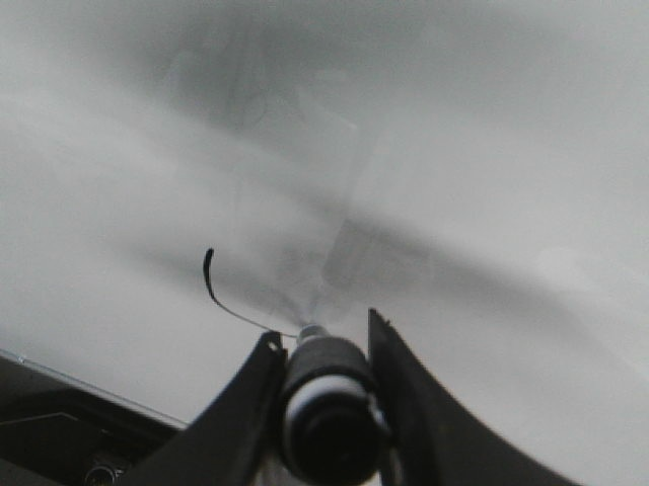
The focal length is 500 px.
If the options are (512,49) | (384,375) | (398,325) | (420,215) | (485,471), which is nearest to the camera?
(485,471)

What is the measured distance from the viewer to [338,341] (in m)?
0.106

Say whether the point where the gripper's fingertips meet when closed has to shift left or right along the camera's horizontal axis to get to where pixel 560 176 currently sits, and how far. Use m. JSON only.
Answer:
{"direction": "right", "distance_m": 0.076}

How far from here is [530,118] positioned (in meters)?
0.161

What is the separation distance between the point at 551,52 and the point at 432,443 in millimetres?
127

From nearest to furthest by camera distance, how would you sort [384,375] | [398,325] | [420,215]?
[384,375], [420,215], [398,325]

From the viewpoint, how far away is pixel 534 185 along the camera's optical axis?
16.9cm

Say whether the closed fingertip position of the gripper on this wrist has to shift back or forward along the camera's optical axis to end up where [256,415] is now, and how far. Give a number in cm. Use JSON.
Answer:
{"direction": "back", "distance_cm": 3.8}

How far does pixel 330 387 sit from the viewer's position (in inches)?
3.48

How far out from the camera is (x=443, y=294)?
0.610 feet

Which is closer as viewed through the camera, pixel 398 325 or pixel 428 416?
pixel 428 416

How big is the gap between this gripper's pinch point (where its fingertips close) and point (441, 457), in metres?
0.052

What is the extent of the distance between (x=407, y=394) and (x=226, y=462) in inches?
1.33

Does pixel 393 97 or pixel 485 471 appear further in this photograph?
pixel 393 97

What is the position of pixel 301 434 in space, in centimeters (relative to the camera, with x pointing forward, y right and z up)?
(7.3, -0.3, -3.0)

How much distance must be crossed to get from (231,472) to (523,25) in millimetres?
143

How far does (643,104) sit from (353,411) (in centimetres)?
13.2

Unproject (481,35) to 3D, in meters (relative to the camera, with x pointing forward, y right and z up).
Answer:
(0.152, 0.048, 0.059)

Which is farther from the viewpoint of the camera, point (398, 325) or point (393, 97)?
point (398, 325)

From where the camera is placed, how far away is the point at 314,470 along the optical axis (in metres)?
0.063

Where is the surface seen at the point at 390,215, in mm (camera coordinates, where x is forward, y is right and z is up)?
(177, 25, 6)

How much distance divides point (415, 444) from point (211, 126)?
13.0 cm

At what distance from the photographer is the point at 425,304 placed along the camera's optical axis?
0.190 meters

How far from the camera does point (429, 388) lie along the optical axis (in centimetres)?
8.4

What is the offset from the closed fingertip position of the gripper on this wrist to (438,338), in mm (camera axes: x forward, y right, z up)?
(81, 43, -10)

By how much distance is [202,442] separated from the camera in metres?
0.071
